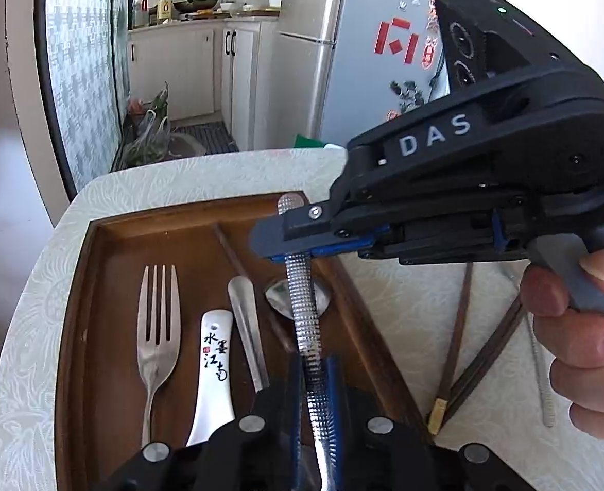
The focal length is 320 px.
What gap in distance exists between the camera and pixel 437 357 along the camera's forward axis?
18.1cm

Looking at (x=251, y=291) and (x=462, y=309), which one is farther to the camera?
(x=462, y=309)

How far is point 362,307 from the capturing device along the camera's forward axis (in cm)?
17.6

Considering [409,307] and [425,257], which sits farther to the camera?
[409,307]

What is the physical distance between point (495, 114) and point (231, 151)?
1685 millimetres

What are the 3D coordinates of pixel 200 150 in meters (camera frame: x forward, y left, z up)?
(1.625, 0.554, 0.531)

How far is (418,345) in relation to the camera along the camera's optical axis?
0.187m

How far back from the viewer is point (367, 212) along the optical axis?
3.92 inches

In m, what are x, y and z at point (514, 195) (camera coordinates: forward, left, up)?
(0.079, -0.063, 0.017)

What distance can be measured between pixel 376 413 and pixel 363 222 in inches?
2.39

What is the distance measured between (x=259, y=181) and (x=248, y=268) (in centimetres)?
13.8

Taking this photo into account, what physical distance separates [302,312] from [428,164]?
8.1 cm

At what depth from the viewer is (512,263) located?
0.839 ft

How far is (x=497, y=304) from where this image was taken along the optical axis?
8.72 inches

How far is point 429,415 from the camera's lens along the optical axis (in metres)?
0.147

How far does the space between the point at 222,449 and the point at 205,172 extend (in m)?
0.307

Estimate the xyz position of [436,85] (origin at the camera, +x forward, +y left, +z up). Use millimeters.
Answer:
(844, -412, 518)

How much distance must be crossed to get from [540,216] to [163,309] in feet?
0.596

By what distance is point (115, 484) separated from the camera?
46 millimetres

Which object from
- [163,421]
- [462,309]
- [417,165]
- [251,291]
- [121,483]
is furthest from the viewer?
[462,309]

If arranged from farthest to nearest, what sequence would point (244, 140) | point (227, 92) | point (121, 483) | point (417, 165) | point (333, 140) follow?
point (227, 92) > point (244, 140) > point (333, 140) > point (417, 165) > point (121, 483)

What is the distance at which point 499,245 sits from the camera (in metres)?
0.096

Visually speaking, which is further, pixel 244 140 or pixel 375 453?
pixel 244 140
